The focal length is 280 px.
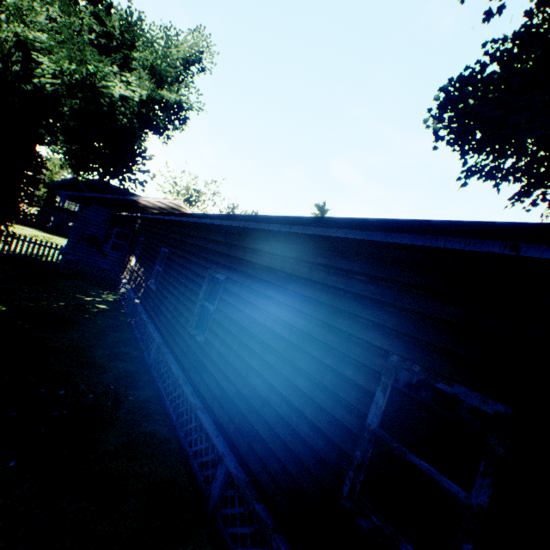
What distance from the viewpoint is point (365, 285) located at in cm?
325

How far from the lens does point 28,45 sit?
24.7 m

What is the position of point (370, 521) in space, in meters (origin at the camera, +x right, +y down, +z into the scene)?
(0.90, 2.31, 2.58)

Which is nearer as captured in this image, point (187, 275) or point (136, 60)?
point (187, 275)

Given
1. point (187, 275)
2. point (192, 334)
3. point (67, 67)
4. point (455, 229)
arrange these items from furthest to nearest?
point (67, 67) → point (187, 275) → point (192, 334) → point (455, 229)

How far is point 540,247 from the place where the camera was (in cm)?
119

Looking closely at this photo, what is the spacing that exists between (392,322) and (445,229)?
1628 millimetres

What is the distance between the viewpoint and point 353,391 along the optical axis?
301cm

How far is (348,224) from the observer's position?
2.01 meters

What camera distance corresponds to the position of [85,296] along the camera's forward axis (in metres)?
13.4

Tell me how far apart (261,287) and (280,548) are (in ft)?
11.1

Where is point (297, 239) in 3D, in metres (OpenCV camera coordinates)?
(0.31, -0.49, 3.75)

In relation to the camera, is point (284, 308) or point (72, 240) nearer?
point (284, 308)

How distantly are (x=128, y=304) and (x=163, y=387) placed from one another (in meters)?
7.43

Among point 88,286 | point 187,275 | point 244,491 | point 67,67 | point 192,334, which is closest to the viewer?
point 244,491

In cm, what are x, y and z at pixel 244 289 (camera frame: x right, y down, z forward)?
(-59, 27, 532)

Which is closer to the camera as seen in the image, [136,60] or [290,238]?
[290,238]

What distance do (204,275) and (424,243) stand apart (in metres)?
5.98

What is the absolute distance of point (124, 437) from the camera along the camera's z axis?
535cm

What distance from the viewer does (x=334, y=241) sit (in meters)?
2.35

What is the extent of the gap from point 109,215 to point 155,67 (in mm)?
22059

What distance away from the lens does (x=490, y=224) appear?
1.28 m

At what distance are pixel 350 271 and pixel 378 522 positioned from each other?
2.52 m
